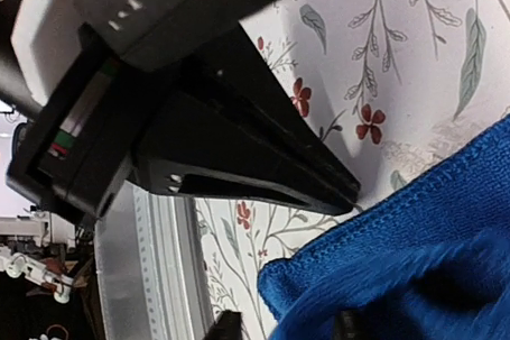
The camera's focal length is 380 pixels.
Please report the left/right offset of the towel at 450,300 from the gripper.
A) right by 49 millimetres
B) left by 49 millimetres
A
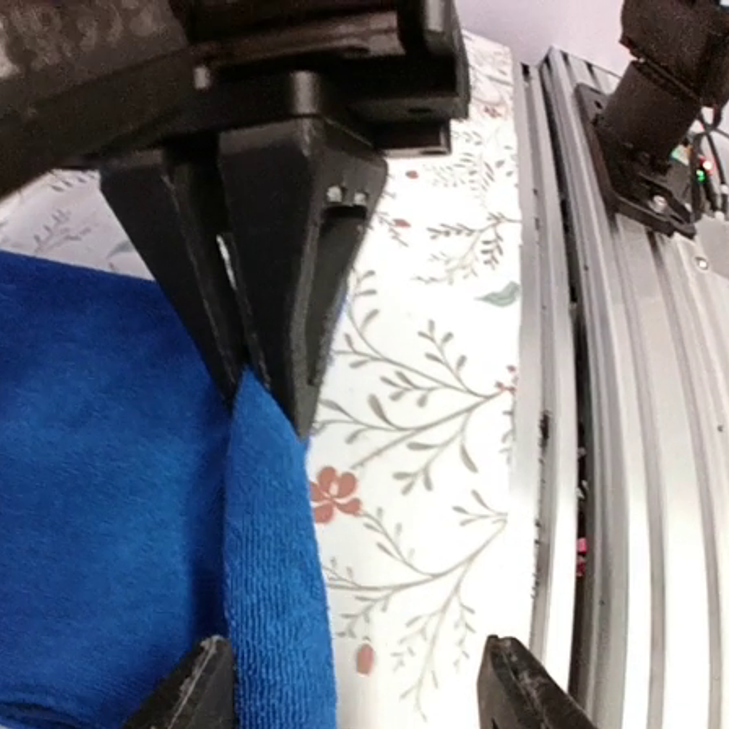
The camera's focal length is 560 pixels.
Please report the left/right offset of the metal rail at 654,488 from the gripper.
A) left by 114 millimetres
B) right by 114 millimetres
B
